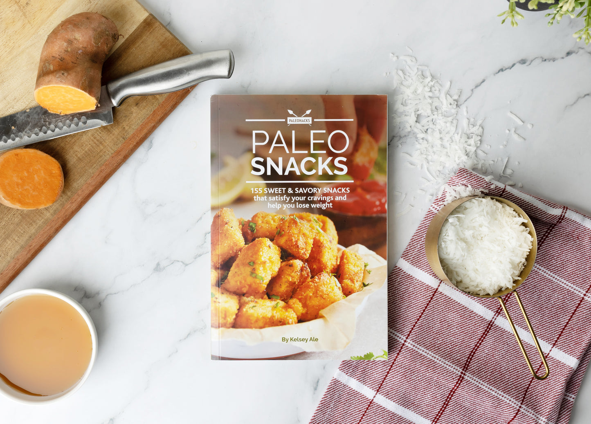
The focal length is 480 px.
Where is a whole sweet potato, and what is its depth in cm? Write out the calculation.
Pixel: (74, 62)
Opposite edges: (54, 112), (96, 13)
Size in pixels = √((96 − 54)² + (112 − 13)²) = 108 px
True size ≈ 8.7 cm
Distance = focal length × true size ÷ size in pixels = 480 × 8.7 ÷ 108 = 38.7 cm
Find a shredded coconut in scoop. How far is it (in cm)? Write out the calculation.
Pixel: (483, 245)
Opposite edges: (475, 293), (491, 198)
Size in pixels = √((491 − 475)² + (293 − 198)²) = 96 px
True size ≈ 7.9 cm
Distance = focal length × true size ÷ size in pixels = 480 × 7.9 ÷ 96 = 39.5 cm
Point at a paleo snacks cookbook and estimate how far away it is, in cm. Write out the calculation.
Pixel: (298, 226)
Opposite edges: (298, 97), (299, 357)
Size in pixels = √((299 − 298)² + (357 − 97)²) = 260 px
True size ≈ 23.0 cm
Distance = focal length × true size ÷ size in pixels = 480 × 23.0 ÷ 260 = 42.5 cm
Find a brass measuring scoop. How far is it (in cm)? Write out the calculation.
Pixel: (517, 283)
Opposite edges: (444, 207), (549, 373)
Size in pixels = √((549 − 444)² + (373 − 207)²) = 196 px
True size ≈ 16.2 cm
Distance = focal length × true size ÷ size in pixels = 480 × 16.2 ÷ 196 = 39.7 cm
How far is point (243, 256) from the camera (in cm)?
42.1
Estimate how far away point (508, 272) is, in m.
0.389
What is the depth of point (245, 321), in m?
0.421
